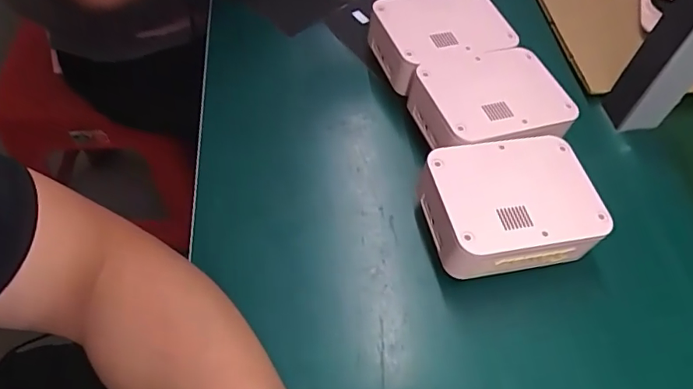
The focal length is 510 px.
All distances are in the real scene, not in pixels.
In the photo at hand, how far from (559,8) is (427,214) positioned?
0.423 m

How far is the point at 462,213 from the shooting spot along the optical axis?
36.7 centimetres

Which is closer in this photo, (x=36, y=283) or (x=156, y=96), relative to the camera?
(x=36, y=283)

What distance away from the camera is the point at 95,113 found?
31.64 inches

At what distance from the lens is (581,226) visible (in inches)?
14.80

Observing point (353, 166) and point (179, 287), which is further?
point (353, 166)

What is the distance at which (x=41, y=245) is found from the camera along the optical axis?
294 mm

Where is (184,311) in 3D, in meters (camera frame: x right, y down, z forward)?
(-0.098, 0.071, 0.306)

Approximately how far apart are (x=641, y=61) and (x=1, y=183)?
0.492 m

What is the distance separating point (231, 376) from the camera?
0.963 feet

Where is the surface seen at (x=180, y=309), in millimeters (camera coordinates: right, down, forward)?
(-100, 69, 306)

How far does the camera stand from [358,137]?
1.639 feet

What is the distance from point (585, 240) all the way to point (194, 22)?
1.655ft

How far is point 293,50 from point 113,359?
423 millimetres

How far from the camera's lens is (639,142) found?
47.5 centimetres

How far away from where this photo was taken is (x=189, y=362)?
287mm

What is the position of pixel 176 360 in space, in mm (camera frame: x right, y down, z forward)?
(-97, 94, 288)

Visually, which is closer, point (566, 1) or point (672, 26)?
point (672, 26)

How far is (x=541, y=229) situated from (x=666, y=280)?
159 millimetres

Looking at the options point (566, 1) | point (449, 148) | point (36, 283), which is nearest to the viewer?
point (36, 283)

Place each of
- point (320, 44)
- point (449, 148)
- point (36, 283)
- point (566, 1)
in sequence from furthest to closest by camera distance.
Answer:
point (566, 1) → point (320, 44) → point (449, 148) → point (36, 283)

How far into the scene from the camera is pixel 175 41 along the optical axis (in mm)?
660

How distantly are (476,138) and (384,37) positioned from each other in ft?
0.460
